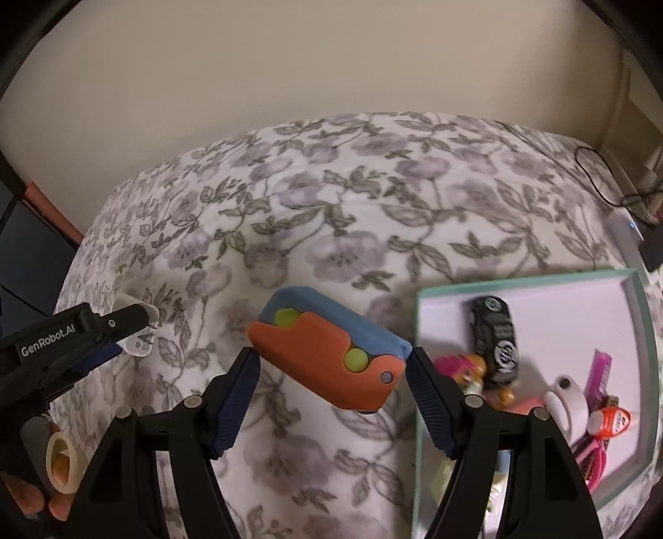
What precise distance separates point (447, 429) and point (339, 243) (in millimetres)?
204

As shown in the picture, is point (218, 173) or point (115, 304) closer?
point (115, 304)

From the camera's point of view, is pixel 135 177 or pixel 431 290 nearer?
pixel 431 290

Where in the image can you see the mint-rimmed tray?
[552, 318]

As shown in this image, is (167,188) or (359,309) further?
(167,188)

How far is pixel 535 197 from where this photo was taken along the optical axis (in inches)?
8.61

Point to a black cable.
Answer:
(598, 193)

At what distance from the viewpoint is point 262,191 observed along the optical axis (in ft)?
1.024

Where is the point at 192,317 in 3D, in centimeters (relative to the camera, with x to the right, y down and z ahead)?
(-15.2, 3.6, 25.0)

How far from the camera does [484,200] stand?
232 mm

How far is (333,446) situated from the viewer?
16.9cm

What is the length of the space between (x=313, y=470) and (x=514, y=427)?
161 millimetres

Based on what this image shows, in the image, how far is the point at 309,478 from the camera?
159 mm

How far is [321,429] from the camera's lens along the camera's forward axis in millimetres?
177

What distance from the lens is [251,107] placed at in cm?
37.7

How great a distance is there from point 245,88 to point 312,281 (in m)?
0.396

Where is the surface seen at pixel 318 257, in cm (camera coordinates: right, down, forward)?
(-1.2, -2.7, 24.7)

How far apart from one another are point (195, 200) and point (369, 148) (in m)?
0.278

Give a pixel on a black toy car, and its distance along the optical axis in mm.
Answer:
[496, 336], 150 mm

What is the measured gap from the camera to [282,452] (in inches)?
6.81
